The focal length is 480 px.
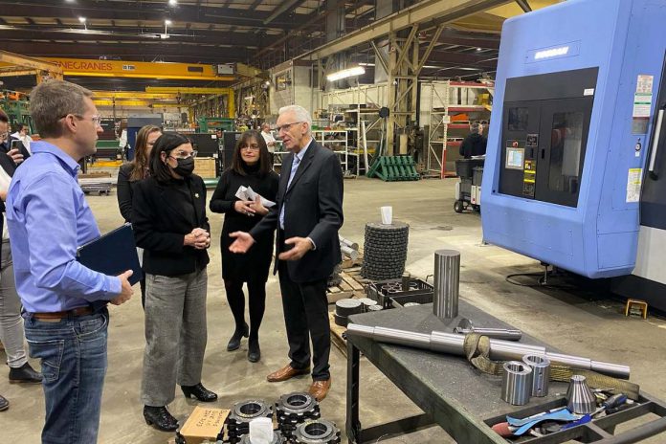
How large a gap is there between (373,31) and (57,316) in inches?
487

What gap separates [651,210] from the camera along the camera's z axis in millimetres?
3742

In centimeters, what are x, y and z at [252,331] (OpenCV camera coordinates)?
(-57, 77, 337)

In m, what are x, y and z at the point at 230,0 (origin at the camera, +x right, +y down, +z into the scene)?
(-3.20, -6.88, 14.83)

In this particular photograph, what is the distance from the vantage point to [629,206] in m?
3.76

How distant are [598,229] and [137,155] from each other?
340 centimetres

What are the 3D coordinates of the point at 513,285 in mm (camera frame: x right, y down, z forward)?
(1877, 662, 4965)

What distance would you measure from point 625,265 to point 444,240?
299cm

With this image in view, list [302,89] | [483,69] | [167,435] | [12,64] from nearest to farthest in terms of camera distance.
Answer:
[167,435] → [12,64] → [302,89] → [483,69]

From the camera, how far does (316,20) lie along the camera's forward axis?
15102mm

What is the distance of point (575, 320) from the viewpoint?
4066mm

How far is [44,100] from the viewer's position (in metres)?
1.52

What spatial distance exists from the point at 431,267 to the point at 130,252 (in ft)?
13.8

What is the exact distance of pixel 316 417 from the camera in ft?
7.72

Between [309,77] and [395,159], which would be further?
[309,77]

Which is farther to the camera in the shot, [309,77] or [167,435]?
[309,77]

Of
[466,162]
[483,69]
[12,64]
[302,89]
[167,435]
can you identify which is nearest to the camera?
[167,435]

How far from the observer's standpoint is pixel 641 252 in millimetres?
3865

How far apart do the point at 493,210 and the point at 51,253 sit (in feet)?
13.4

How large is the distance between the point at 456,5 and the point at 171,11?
9199mm

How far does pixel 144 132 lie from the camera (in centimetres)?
310

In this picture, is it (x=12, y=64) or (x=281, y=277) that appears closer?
(x=281, y=277)

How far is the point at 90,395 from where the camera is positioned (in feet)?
5.42
